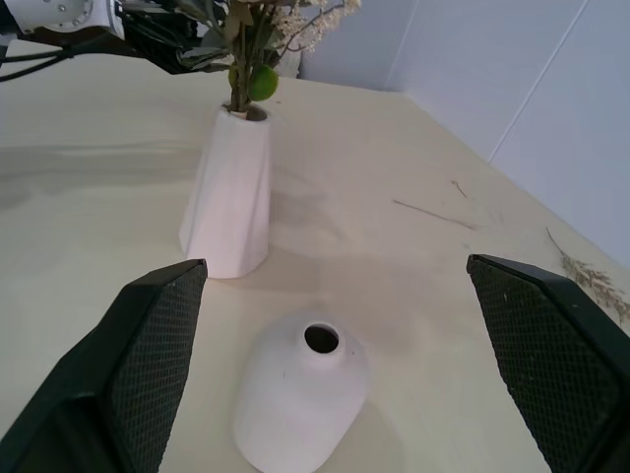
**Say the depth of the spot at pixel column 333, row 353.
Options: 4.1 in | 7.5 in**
7.5 in

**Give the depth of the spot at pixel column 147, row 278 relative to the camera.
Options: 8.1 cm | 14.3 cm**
8.1 cm

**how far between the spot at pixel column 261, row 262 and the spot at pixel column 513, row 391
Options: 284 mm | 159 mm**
284 mm

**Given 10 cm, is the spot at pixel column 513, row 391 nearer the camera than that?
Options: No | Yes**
Yes

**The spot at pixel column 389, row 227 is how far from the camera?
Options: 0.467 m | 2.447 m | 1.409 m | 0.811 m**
0.467 m

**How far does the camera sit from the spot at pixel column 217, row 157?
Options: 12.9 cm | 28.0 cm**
28.0 cm

